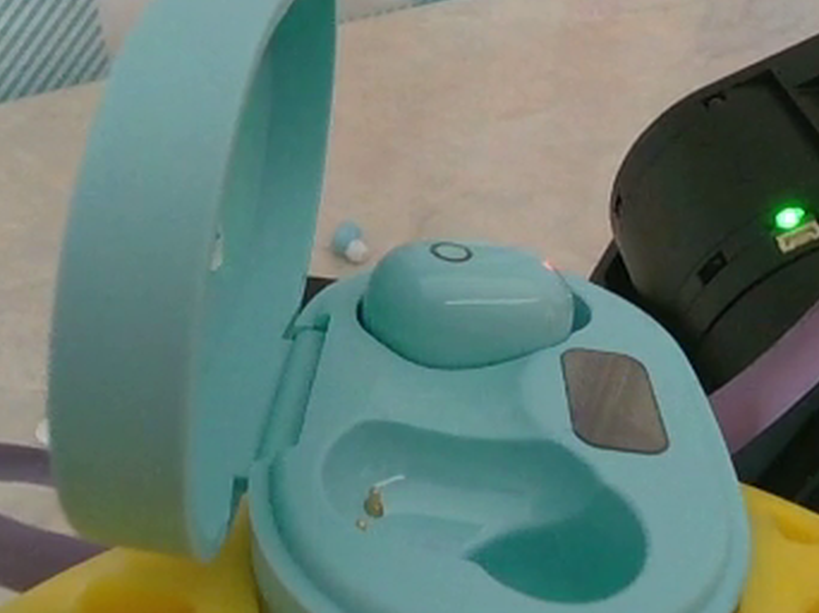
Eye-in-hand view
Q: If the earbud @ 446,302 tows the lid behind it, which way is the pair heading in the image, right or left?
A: Right
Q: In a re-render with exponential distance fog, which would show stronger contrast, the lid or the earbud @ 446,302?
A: The lid
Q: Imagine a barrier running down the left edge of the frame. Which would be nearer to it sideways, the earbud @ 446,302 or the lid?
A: The lid
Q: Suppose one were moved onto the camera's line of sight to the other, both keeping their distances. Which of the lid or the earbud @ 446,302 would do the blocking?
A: The lid
